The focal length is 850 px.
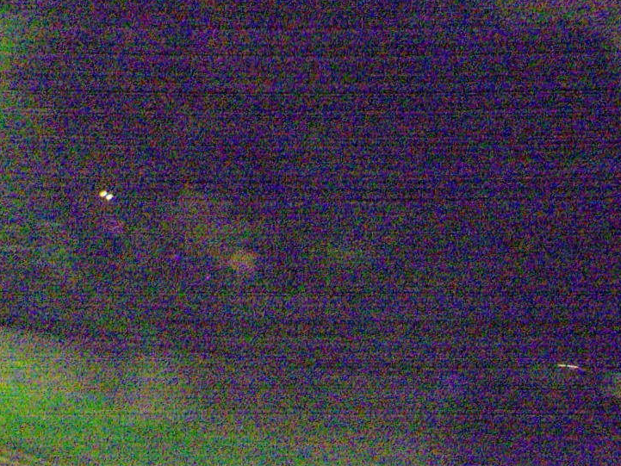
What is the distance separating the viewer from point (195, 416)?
29.9 ft

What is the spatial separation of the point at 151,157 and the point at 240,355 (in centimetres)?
232

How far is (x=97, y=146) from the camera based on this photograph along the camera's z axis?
9.80 m

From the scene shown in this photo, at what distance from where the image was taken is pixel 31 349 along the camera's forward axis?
10.7 metres

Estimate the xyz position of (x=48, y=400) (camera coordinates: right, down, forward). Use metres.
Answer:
(-2.89, 1.78, 9.23)

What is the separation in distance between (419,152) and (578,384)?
522cm

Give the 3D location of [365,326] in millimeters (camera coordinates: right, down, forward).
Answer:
(542, 885, 8343)

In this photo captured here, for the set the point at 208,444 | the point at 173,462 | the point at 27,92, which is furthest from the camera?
the point at 27,92

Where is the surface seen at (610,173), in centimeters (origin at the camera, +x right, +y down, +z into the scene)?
(326, -61, 941)

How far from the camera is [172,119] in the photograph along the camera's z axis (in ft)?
29.6

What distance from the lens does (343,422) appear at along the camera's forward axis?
26.9 feet

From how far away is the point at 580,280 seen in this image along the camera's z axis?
12541 mm

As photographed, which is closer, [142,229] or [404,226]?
[404,226]

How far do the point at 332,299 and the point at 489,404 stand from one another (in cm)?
184

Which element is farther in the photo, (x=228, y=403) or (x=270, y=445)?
(x=228, y=403)

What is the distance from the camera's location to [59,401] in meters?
9.43

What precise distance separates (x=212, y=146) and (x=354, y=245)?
191 centimetres

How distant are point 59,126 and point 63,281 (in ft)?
5.93

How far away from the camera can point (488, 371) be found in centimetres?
858

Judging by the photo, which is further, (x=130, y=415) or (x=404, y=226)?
(x=130, y=415)

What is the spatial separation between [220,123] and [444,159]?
248 cm

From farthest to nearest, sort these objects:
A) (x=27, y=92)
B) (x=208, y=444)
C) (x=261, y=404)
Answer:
(x=27, y=92), (x=261, y=404), (x=208, y=444)

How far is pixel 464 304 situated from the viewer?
8.09 m
